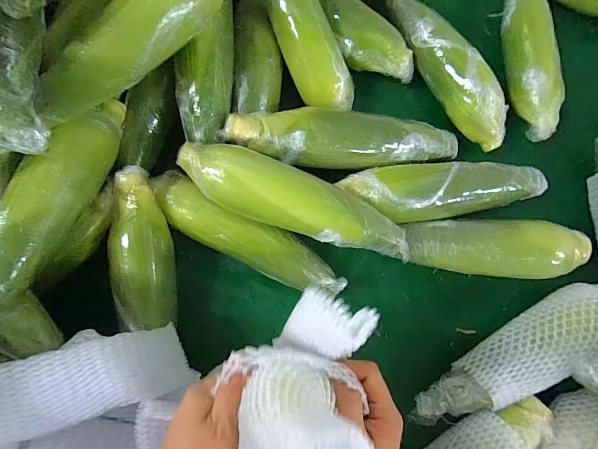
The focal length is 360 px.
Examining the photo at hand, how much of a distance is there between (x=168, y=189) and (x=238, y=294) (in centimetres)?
14.6

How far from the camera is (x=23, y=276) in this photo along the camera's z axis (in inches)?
12.00

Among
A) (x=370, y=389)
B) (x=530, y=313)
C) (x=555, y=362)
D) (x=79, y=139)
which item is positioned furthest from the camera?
(x=530, y=313)

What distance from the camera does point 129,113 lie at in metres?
0.39

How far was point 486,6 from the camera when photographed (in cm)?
48.5

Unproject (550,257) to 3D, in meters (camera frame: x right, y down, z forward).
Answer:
(0.285, 0.037, 0.411)

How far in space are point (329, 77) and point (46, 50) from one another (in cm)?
27.4

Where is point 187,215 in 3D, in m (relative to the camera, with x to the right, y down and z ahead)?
(-0.118, -0.009, 0.385)

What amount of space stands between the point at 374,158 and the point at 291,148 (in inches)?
3.78

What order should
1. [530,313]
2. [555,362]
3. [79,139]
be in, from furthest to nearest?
[530,313]
[555,362]
[79,139]

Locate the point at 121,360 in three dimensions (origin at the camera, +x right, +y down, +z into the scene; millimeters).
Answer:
(-151, 116, 308)

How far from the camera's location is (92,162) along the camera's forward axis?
356 millimetres

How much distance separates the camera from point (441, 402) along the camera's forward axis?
40.0 cm

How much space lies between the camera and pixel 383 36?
1.397ft

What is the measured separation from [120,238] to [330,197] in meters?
0.22

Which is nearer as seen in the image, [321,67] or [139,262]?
[139,262]

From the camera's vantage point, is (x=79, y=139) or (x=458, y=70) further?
(x=458, y=70)

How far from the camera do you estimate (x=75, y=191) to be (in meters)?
0.34

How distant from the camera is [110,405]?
0.30m

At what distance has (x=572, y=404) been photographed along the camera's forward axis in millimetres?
408

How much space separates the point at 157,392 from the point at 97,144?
0.24 meters

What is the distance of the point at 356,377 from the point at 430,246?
0.596 feet

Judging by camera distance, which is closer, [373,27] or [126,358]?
[126,358]
